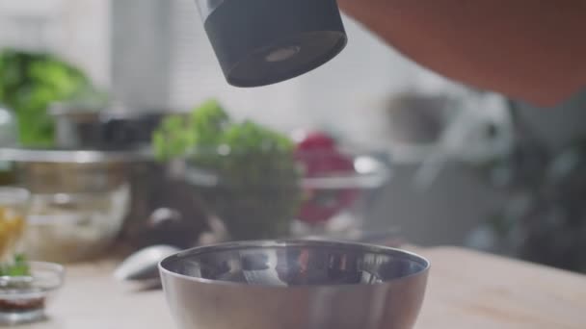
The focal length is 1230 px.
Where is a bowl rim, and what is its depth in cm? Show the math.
Position in the image: (285, 244)
Edge pixels: (158, 264), (428, 260)
Apparent span = √((428 − 158)² + (264 − 260)²) = 270 px
True span ≈ 18.8 cm
Depth = focal length × true span ÷ apparent span = 1230 × 18.8 ÷ 270 = 85.6 cm
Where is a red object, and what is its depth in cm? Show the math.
Position in the image: (324, 166)
Edge pixels: (320, 133), (327, 220)
Apparent span = √((327 − 320)² + (220 − 133)²) = 87 px
True span ≈ 9.6 cm
Depth = focal length × true span ÷ apparent span = 1230 × 9.6 ÷ 87 = 135.7 cm
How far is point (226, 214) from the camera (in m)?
1.23
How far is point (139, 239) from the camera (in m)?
1.22
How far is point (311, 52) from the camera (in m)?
0.88
